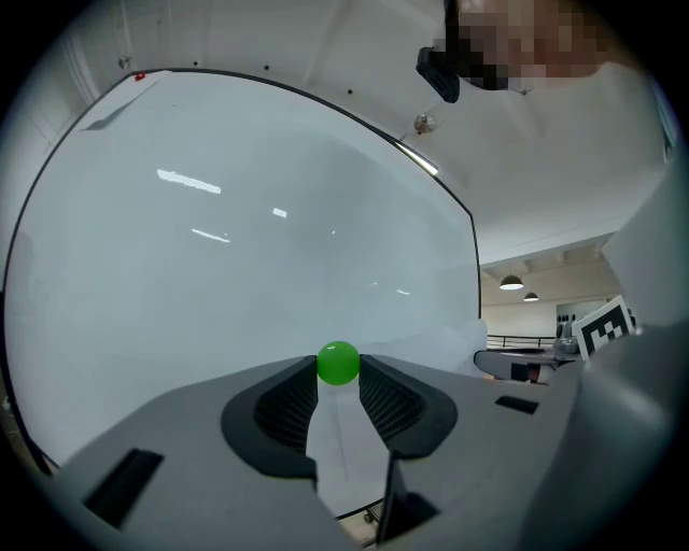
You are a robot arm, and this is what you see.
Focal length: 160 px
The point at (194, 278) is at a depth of 0.13 metres.
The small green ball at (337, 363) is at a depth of 0.11 metres.
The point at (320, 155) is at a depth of 0.22 metres.
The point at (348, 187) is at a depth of 0.24 metres.
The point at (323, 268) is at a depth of 0.20 metres.
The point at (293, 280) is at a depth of 0.18 metres.
